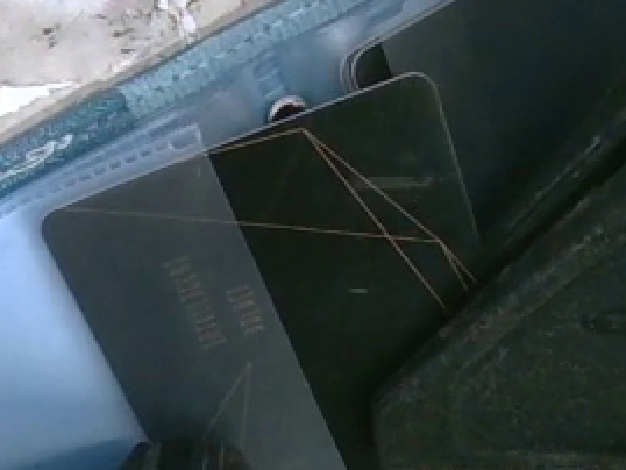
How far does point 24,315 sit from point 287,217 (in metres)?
0.038

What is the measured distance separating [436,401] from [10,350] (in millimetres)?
58

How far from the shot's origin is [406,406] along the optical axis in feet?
0.461

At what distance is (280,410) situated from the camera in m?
0.150

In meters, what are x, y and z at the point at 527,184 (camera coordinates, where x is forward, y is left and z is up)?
(0.148, -0.030, 0.007)

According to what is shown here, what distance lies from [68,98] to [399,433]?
65mm

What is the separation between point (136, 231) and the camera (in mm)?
136

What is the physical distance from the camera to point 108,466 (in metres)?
0.142

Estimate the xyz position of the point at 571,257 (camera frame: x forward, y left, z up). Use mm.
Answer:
(126, -31, -3)

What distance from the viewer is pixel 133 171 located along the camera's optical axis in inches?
5.35

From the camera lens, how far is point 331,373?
0.150 metres

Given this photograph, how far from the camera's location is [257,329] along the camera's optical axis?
0.475ft

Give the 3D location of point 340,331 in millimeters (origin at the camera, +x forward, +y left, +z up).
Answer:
(148, -4, -14)

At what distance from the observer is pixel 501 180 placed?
162 mm

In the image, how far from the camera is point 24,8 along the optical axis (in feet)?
0.425
